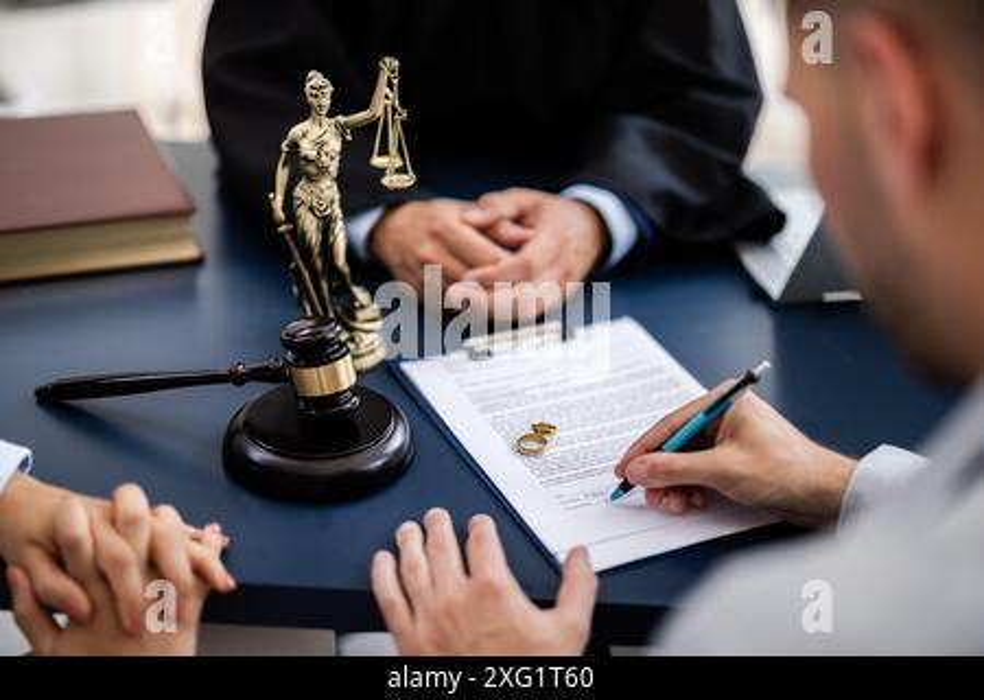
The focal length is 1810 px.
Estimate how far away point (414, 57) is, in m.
1.817
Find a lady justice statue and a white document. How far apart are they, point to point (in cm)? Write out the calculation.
Lady justice statue: pixel (326, 204), depth ≈ 135.0 cm
White document: pixel (584, 442), depth ≈ 135.2 cm
Difference in the image plane ≈ 26.2 cm
Depth difference = 135.2 - 135.0 = 0.2 cm
Total distance = √(difference in the image plane² + depth difference²) = √(26.2² + 0.2²) = 26.2 cm
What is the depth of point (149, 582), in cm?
121.3
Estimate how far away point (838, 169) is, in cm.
110.2
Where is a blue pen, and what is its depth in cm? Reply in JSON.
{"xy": [700, 421], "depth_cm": 126.6}
